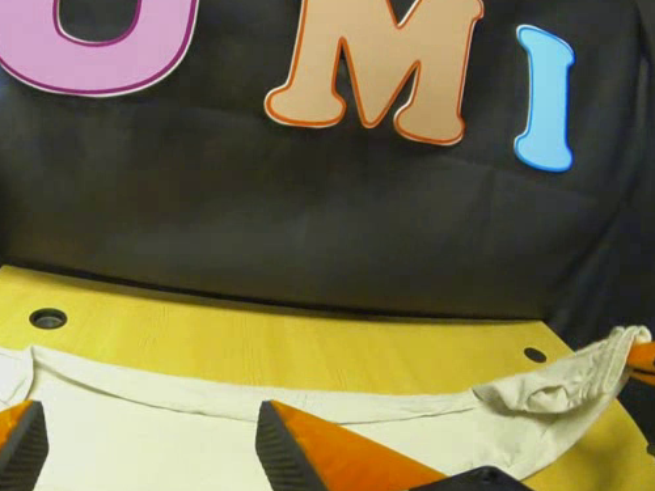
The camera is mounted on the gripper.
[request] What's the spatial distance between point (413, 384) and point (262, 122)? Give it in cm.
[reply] Looks like 43.3cm.
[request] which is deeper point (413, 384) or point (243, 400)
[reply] Point (413, 384) is the more distant one.
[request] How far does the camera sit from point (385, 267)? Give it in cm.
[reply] It's roughly 62.9cm from the lens.
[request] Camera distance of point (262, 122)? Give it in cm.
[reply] Point (262, 122) sits about 47.4cm away.
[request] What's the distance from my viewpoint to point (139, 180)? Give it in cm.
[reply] Somewhere near 47.8cm.
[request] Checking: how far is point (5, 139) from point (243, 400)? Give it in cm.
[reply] Straight line: 47.7cm.
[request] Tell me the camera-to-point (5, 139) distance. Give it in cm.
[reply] Close to 40.0cm.
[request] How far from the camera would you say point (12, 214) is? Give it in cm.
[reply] Maybe 45.7cm.
